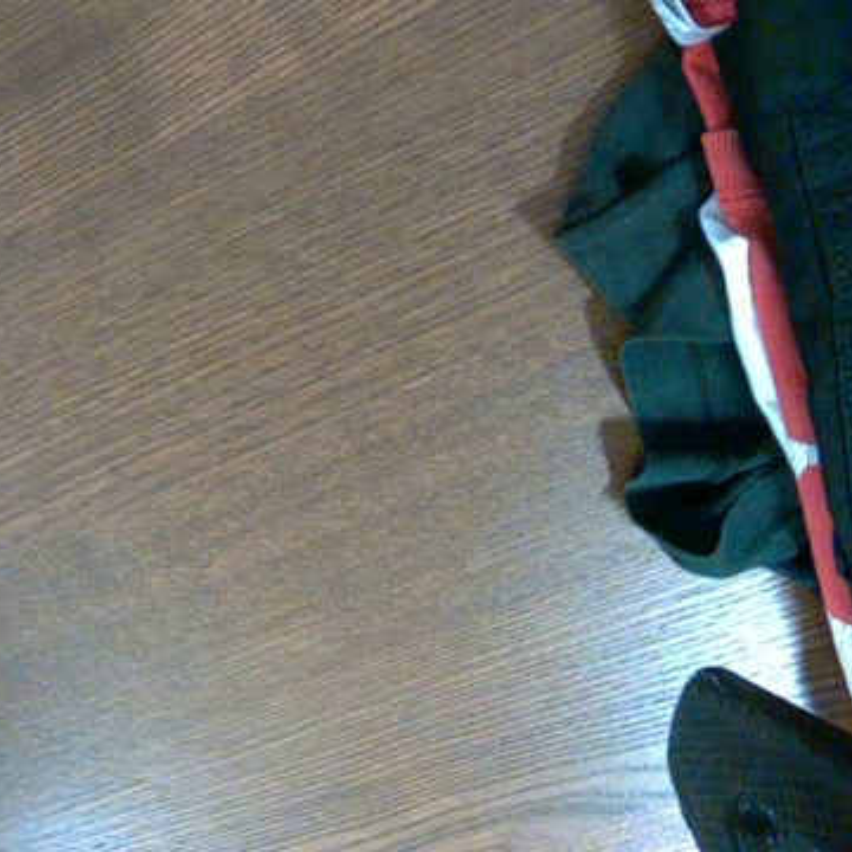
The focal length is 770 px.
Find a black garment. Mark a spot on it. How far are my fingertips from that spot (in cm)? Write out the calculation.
Where the fingertips would meet: pixel (313, 705), depth: about 9.5 cm
Black garment: pixel (713, 500), depth: about 23.8 cm
Forward = object depth - fingertip depth = 23.8 - 9.5 = 14.3 cm
Right of the fingertips: about 12.4 cm
Down from the fingertips: about -1.1 cm
Distance = sqrt(forward^2 + right^2 + down^2) = sqrt(14.3^2 + 12.4^2 + (-1.1)^2) = 19.0 cm
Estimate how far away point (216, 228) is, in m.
0.257
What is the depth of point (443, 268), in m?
0.250
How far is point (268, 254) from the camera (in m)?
0.256
